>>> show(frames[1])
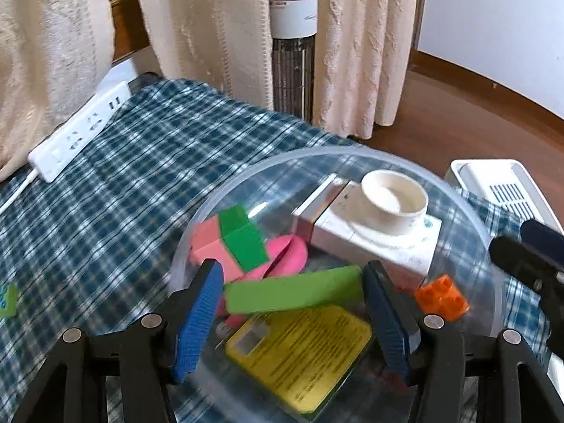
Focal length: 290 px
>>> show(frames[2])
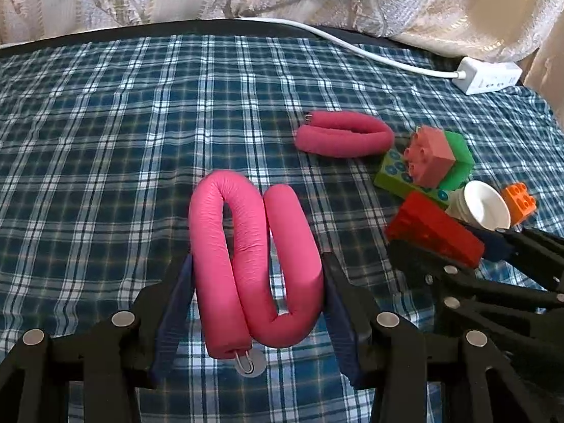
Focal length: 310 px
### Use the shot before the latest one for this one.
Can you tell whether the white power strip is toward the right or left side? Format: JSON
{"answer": "left"}

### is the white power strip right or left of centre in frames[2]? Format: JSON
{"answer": "right"}

